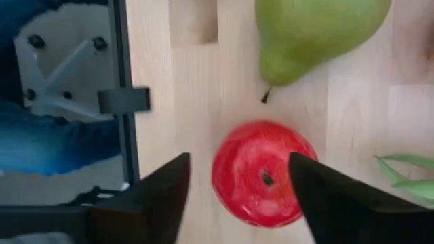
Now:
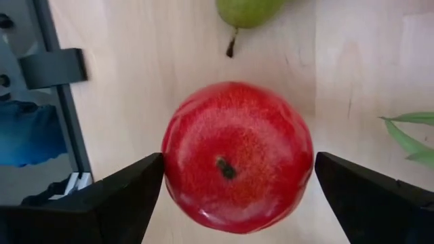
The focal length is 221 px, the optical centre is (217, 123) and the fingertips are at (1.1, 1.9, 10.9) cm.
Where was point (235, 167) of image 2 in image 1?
[273, 178]
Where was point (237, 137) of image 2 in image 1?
[276, 159]
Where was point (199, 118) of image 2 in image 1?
[251, 144]
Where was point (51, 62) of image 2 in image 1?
[124, 96]
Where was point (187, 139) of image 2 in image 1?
[242, 156]
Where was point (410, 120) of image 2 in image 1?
[396, 159]
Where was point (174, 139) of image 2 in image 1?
[231, 155]
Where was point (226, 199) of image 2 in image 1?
[265, 199]
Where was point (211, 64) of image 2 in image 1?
[249, 106]
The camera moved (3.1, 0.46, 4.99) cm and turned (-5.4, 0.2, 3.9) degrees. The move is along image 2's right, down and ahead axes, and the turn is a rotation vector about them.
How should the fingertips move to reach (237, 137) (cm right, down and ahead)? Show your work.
Same point in image 1: (276, 159)
Lens distortion: small
Corrected for the turn = (276, 159) rotated by (5.4, -0.2, -3.9) degrees = (276, 134)
Shift in x = 276 - 237 = 39 px
Pixels from centre = 276 - 217 = 59 px
Depth = (focal length · move right - pixels from centre · move ahead) / shift = (221 · 3.1 - 59 · 4.99) / 39 = (685.1 - 294.41) / 39 = 390.69 / 39 = 10.0 cm
Right of the camera = (x - centre x) · depth / focal length = (237 - 217) · 10.0 / 221 = 0.9 cm
Down from the camera = (y - centre y) · depth / focal length = (137 - 123) · 10.0 / 221 = 0.6 cm
Offset = (right, down, depth) - fingertips = (0.9, 0.6, 10.0) - (1.1, 1.9, 10.9) = (-0.2, -1.3, -0.9) cm
Would closing now pinch that exact spot? maybe
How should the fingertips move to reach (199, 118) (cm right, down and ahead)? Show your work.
Same point in image 1: (251, 144)
Lens distortion: small
Corrected for the turn = (251, 144) rotated by (5.4, -0.2, -3.9) degrees = (251, 121)
Shift in x = 251 - 199 = 52 px
Pixels from centre = 251 - 217 = 34 px
Depth = (focal length · move right - pixels from centre · move ahead) / shift = (221 · 3.1 - 34 · 4.99) / 52 = (685.1 - 169.66) / 52 = 515.44 / 52 = 9.9 cm
Right of the camera = (x - centre x) · depth / focal length = (199 - 217) · 9.9 / 221 = -0.8 cm
Down from the camera = (y - centre y) · depth / focal length = (118 - 123) · 9.9 / 221 = -0.2 cm
Offset = (right, down, depth) - fingertips = (-0.8, -0.2, 9.9) - (1.1, 1.9, 10.9) = (-1.9, -2.1, -1.0) cm
Would closing now pinch that exact spot? no
